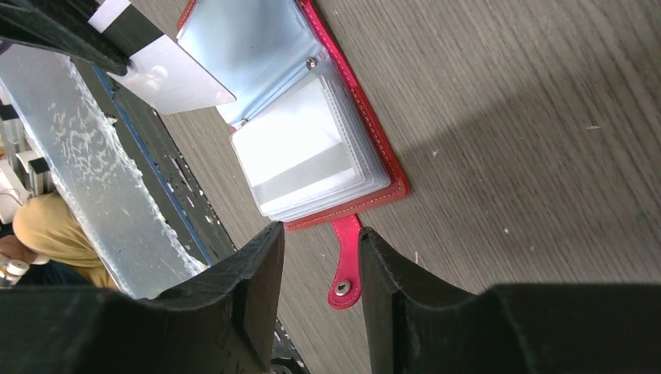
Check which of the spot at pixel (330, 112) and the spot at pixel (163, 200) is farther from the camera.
spot at pixel (163, 200)
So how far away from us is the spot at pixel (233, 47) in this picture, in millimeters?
188
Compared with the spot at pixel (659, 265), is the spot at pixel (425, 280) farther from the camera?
no
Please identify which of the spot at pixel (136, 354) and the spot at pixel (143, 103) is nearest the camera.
spot at pixel (136, 354)
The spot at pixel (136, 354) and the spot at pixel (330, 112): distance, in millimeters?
131
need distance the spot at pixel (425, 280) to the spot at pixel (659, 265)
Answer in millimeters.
93
